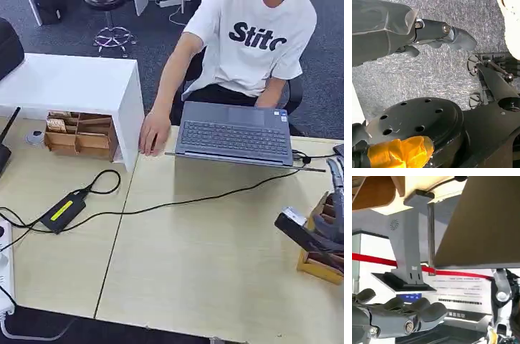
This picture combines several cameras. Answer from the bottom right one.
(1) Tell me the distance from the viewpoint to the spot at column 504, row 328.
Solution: 5.7 feet
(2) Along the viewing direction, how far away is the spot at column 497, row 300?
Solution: 5.9 feet
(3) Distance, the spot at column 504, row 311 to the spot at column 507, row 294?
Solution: 0.5 feet
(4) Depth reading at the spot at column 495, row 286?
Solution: 6.2 feet
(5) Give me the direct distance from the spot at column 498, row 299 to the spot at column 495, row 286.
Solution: 0.6 feet
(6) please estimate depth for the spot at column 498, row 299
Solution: 5.7 feet
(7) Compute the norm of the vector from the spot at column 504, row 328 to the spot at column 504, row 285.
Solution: 1.2 feet
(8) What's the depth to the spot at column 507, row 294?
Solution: 5.6 feet
